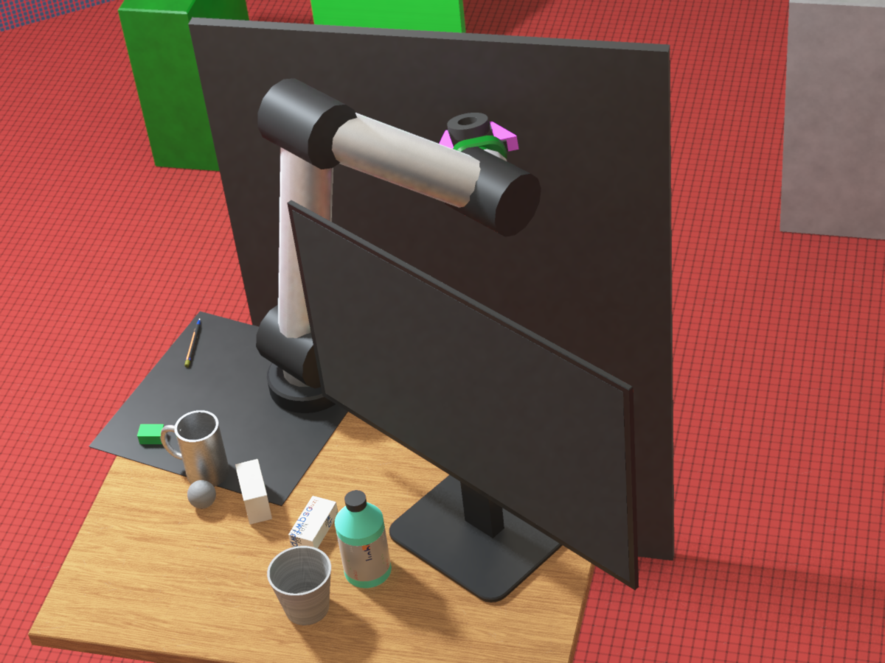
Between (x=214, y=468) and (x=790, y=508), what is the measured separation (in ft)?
4.61

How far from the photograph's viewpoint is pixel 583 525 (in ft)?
8.09

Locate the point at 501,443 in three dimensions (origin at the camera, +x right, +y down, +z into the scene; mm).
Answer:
(79, 151, 2500)

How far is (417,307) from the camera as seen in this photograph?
8.060 ft

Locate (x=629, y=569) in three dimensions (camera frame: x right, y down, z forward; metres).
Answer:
(0.246, 0.313, 2.447)

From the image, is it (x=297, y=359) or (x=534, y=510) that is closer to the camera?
(x=534, y=510)

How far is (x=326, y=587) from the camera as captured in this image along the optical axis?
257.3cm

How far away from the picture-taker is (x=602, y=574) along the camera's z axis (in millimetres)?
3649

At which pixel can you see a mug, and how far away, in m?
(199, 447), 2.764 m

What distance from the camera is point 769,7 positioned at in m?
5.08

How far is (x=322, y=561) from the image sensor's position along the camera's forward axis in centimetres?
260.6

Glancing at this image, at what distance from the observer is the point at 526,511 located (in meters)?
2.55

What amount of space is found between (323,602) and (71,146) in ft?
8.46

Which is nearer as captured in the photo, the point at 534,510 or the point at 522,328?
the point at 522,328

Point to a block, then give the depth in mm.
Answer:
(150,434), 2894 mm

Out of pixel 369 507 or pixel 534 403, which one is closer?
pixel 534 403

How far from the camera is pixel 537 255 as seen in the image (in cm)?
320.6

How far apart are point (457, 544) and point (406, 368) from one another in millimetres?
289

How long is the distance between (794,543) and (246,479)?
4.443ft
